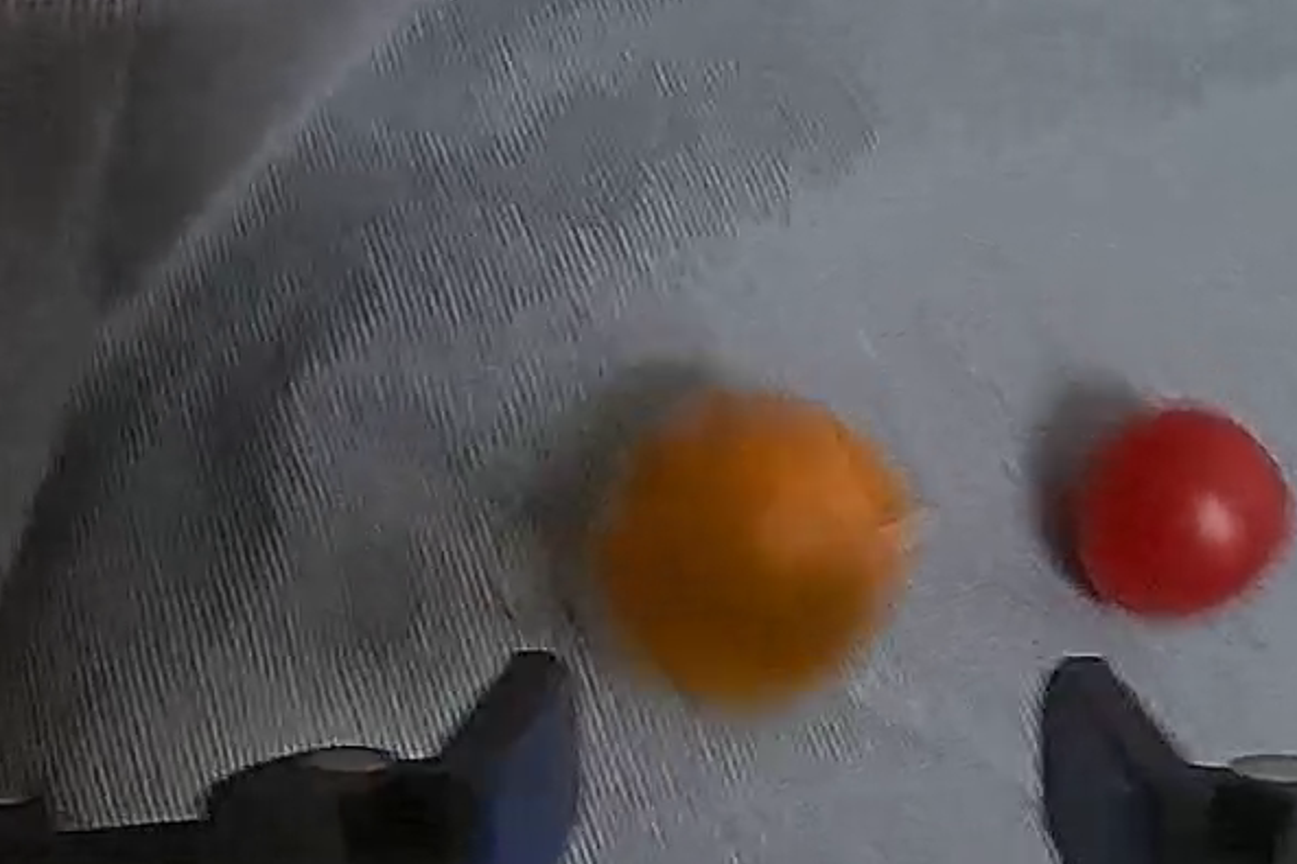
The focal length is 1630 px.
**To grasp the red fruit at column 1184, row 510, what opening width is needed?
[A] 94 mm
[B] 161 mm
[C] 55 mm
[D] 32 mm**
[D] 32 mm

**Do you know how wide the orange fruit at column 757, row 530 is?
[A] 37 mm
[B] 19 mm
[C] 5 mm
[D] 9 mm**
[A] 37 mm

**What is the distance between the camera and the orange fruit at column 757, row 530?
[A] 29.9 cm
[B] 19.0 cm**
[B] 19.0 cm

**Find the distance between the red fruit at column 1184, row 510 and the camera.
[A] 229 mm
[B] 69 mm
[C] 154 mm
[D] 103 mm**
[A] 229 mm

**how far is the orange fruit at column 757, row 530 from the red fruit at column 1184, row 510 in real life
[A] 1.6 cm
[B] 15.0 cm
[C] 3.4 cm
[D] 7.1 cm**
[D] 7.1 cm

